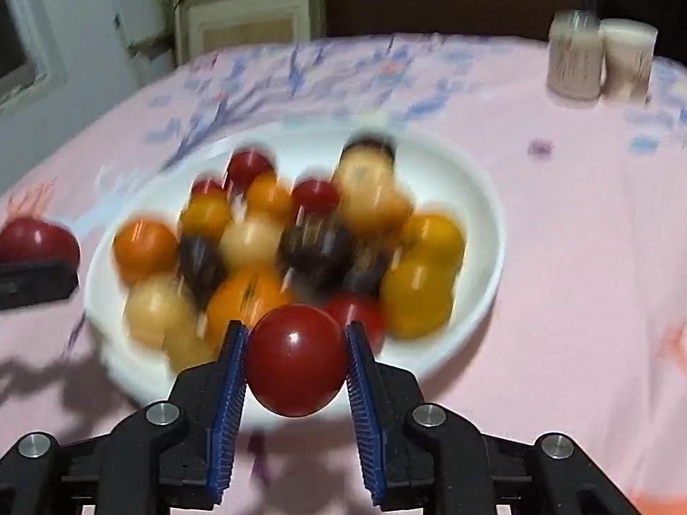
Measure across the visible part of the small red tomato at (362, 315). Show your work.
Real size: about 3.0 cm
Edge pixels: (336, 295), (385, 334)
Apparent size = sqrt((385 - 336)^2 + (334 - 295)^2) = 63 px
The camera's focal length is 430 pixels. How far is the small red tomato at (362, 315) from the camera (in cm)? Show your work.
Depth = focal length * real size / apparent size = 430 * 3.0 / 63 = 20.5 cm
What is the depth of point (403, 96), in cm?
45.7
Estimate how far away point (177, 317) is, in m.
0.217
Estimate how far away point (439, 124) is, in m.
0.395
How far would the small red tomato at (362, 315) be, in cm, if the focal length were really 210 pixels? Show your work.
Depth = focal length * real size / apparent size = 210 * 3.0 / 63 = 10.0 cm
